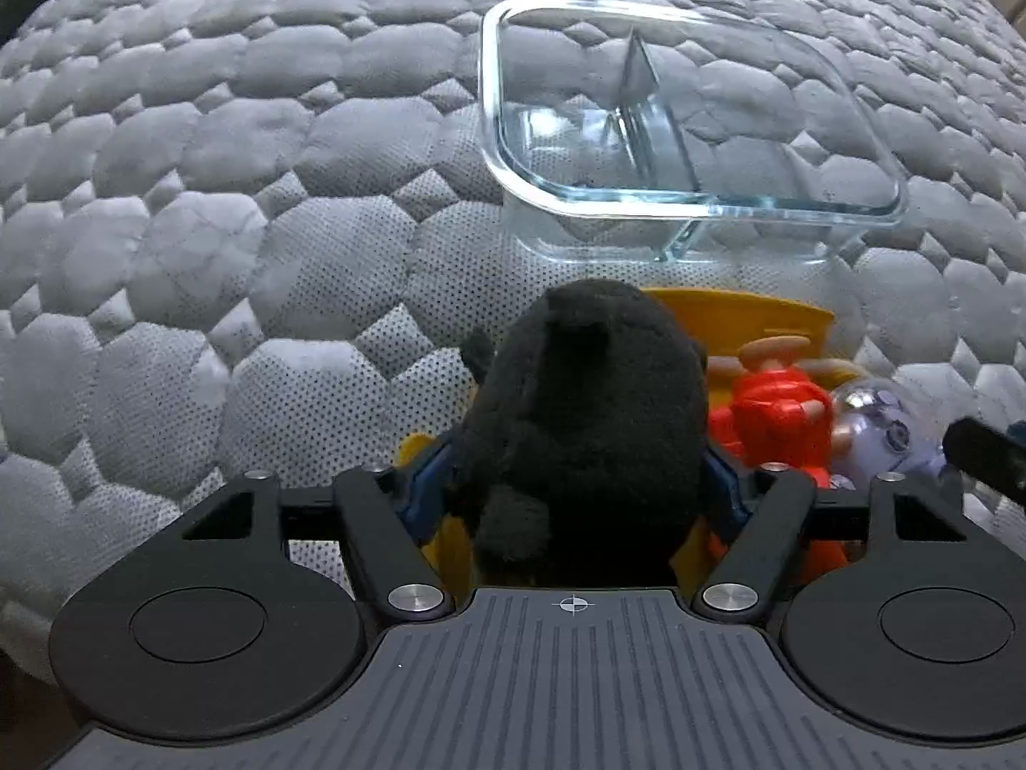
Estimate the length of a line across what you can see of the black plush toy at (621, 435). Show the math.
Actual size ~ 5.6 cm
Edge pixels: (462, 428), (708, 439)
Size in the image = sqrt((708 - 462)**2 + (439 - 428)**2) = 246 px
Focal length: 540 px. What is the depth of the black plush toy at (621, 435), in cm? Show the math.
Depth = focal length * actual size / size in the image = 540 * 5.6 / 246 = 12.3 cm
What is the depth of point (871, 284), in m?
0.25
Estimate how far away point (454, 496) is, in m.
0.12
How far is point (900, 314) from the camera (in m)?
0.24
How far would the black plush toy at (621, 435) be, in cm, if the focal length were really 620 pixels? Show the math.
Depth = focal length * actual size / size in the image = 620 * 5.6 / 246 = 14.1 cm
